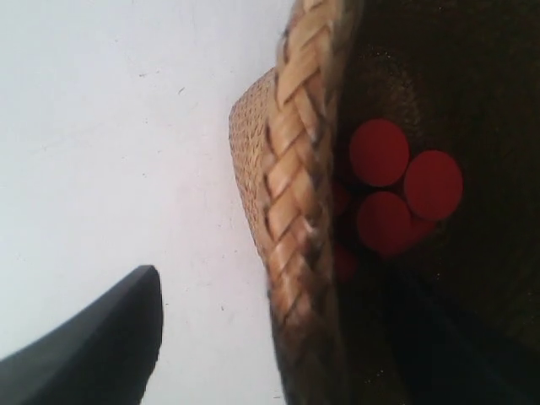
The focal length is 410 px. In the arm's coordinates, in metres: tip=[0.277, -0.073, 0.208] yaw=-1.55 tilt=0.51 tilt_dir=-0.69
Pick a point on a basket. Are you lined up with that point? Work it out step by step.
Basket: pixel (443, 67)
Where the gripper would land: (274, 294)
Offset right in the image ≈ 0.197 m
Offset up in the image ≈ 0.127 m
Image right, in the arm's axes = (cos(yaw), sin(yaw)) = (cos(-1.55), sin(-1.55)) = (0.021, -1.000)
Image up, in the arm's axes = (-sin(yaw), cos(yaw)) = (1.000, 0.021)
Move = offset right × image right + offset up × image up = 0.197 × (0.021, -1.000) + 0.127 × (1.000, 0.021) = (0.131, -0.194) m
Goal = tip + move = (0.277, -0.073) + (0.131, -0.194) = (0.408, -0.267) m
Distance to move = √(0.131² + (-0.194)²) = 0.234 m
Lined up (within 0.02 m)? 0.234 ≥ 0.02, so no
